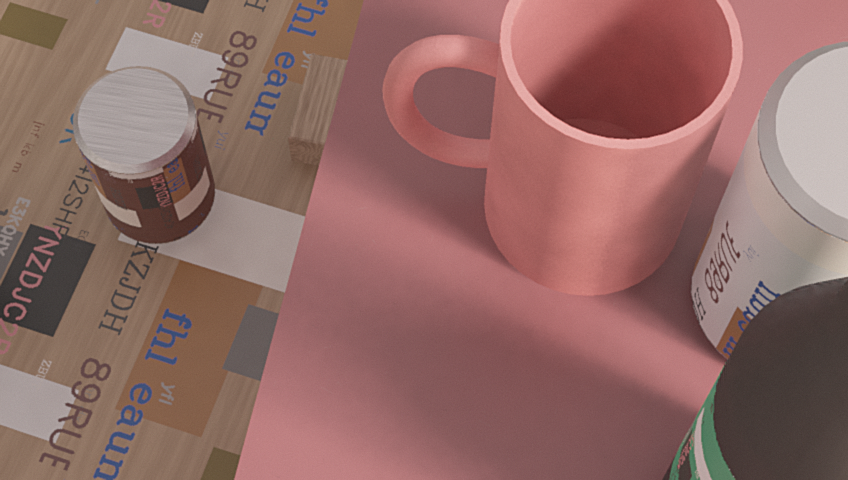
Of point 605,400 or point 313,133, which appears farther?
point 313,133

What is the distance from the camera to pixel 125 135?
3.011ft

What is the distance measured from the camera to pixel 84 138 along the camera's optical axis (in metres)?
0.917

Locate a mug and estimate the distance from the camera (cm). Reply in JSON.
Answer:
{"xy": [598, 85], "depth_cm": 54.2}

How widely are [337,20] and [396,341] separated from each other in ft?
1.913

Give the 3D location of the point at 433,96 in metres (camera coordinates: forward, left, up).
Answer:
(0.573, -0.004, 0.054)

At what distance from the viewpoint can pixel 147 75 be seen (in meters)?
0.935

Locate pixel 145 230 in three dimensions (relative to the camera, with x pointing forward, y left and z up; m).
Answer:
(0.985, 0.179, 0.006)

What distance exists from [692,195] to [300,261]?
0.458 feet

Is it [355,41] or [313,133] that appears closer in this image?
[355,41]

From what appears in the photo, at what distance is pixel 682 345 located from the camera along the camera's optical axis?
20.97 inches

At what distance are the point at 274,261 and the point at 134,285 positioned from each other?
0.301 feet

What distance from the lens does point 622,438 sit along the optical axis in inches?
20.41

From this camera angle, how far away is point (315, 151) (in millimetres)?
1014

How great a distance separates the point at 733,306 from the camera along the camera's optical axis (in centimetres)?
49.5

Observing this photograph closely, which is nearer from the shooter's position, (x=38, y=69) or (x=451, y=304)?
(x=451, y=304)

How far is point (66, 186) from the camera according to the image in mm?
1026

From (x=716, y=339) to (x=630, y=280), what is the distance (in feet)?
0.119
